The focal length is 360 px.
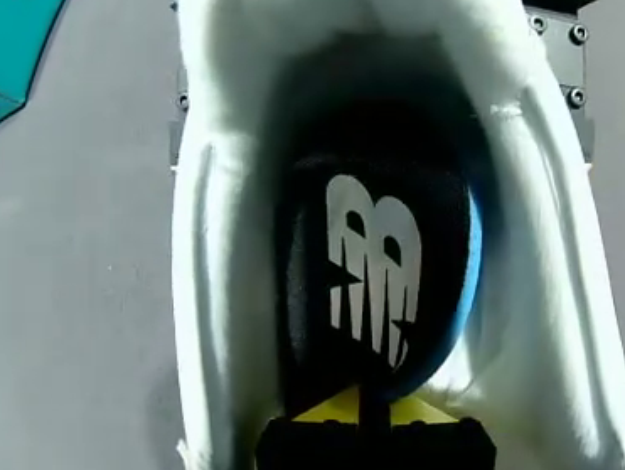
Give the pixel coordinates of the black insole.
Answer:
(368, 277)

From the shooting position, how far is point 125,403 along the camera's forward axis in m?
0.158

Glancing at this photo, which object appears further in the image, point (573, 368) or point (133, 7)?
point (133, 7)

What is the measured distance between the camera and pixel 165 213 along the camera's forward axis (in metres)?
0.158

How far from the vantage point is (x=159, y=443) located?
15.3 cm

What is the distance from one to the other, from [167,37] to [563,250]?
0.210 m

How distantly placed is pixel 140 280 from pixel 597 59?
0.834 ft

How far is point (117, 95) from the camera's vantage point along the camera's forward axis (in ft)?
0.567

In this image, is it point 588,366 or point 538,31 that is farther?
point 538,31

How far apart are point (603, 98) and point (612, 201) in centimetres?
5.4

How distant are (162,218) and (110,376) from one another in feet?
0.299

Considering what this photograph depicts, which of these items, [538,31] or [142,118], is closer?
[538,31]

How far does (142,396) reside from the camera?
156mm

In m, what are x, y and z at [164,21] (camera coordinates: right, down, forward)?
(-0.095, -0.125, 0.172)

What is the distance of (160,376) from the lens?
0.506ft

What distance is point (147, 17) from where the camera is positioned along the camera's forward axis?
17.6 centimetres

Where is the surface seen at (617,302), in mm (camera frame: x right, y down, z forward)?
(135, 29, 115)

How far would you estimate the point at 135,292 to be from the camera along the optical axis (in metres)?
0.159
